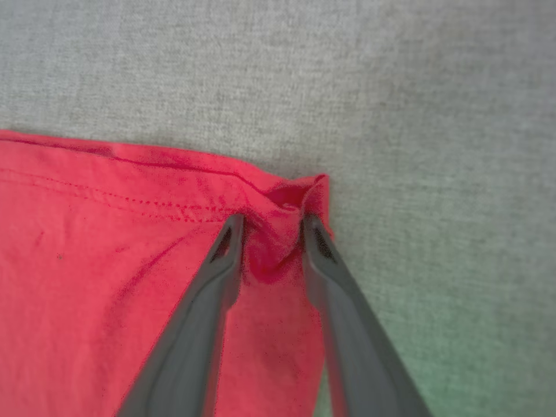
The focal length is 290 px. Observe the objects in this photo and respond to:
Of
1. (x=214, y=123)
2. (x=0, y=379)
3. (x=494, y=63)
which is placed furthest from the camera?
(x=0, y=379)

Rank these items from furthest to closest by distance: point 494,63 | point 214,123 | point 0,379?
point 0,379 > point 214,123 > point 494,63

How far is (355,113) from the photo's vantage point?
0.091 meters

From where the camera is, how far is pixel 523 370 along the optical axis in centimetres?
8.4

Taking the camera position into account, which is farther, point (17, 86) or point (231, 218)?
point (17, 86)

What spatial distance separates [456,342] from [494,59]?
84 millimetres

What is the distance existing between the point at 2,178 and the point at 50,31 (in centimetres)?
7.1

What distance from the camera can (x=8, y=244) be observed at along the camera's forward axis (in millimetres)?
121

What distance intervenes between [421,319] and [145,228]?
0.100 m

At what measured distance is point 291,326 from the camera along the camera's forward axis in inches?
3.77

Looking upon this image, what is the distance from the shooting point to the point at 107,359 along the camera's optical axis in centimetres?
11.1

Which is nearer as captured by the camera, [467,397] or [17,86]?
[467,397]

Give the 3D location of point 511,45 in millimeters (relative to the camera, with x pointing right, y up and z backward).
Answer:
(65, 45, -77)

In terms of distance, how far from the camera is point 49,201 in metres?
0.115

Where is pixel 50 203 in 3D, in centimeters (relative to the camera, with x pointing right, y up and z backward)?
(-9.6, 0.2, -11.5)

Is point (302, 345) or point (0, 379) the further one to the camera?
point (0, 379)

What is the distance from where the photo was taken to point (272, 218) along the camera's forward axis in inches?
3.54

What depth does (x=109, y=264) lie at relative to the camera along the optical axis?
0.359 feet

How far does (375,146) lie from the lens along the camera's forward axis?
9.1cm

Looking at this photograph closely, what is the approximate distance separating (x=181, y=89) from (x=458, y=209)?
10.4cm

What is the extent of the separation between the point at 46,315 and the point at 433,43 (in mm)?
180

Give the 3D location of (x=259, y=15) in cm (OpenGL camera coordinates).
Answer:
(-0.6, 6.7, -9.7)

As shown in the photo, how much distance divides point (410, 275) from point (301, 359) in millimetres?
45
